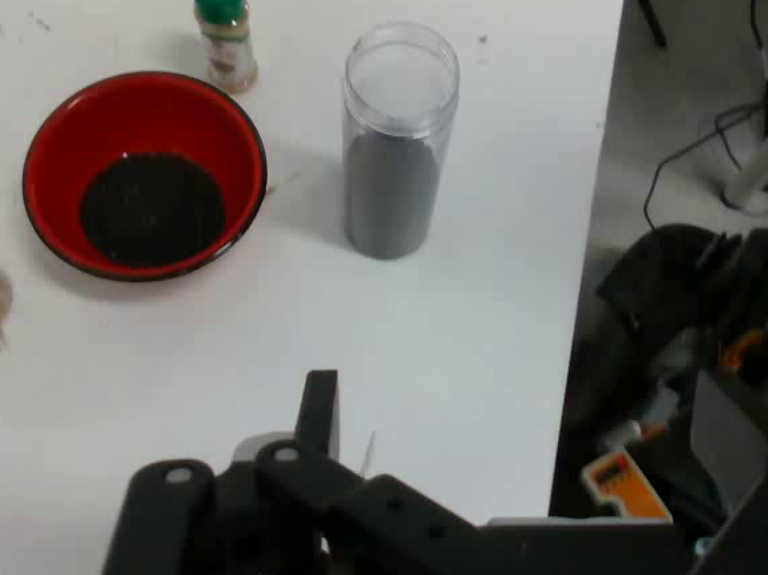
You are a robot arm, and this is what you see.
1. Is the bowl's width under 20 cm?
yes
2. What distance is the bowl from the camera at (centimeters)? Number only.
55.7
